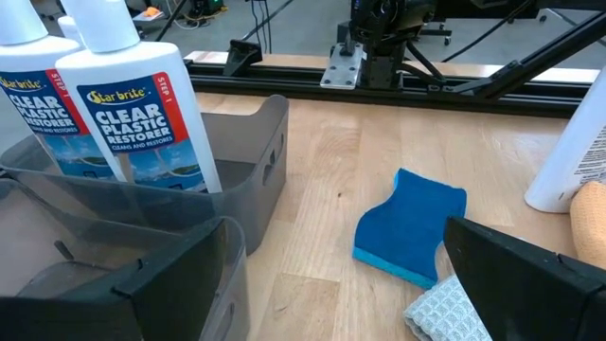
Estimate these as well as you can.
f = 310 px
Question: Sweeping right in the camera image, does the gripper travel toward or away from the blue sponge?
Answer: toward

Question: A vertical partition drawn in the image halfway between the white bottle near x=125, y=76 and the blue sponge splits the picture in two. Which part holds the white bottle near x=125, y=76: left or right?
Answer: left

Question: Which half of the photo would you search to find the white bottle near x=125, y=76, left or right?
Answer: left

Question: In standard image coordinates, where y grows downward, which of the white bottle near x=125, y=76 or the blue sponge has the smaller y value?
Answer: the white bottle

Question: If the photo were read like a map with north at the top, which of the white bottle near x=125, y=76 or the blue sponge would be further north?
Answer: the white bottle

